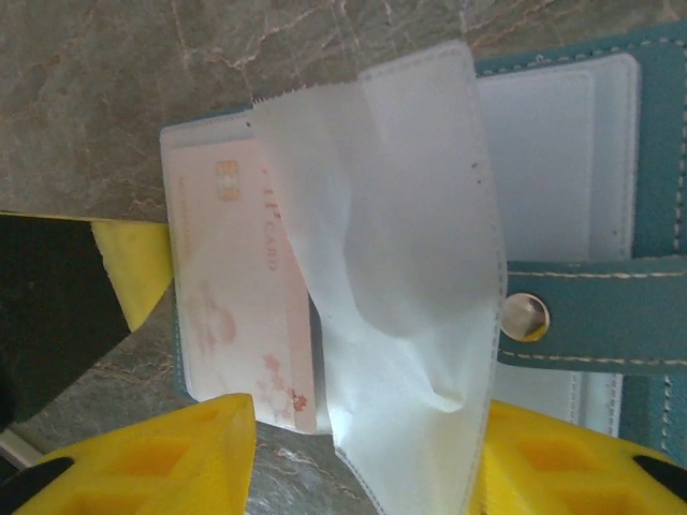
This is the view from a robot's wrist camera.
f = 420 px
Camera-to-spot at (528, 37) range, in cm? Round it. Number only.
9

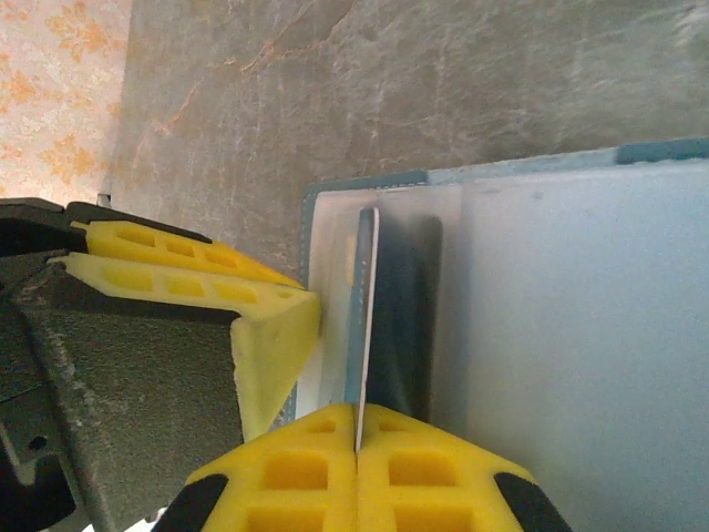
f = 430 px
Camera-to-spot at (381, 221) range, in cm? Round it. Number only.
11

